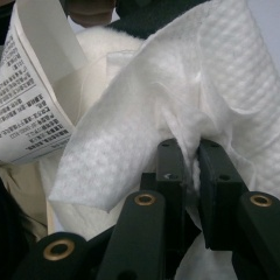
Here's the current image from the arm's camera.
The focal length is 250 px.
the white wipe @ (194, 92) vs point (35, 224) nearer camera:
white wipe @ (194, 92)
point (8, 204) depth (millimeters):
404
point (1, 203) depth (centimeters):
39.7
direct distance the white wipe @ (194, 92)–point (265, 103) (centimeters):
2.7
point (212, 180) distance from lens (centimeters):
7.5
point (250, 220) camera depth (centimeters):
5.9
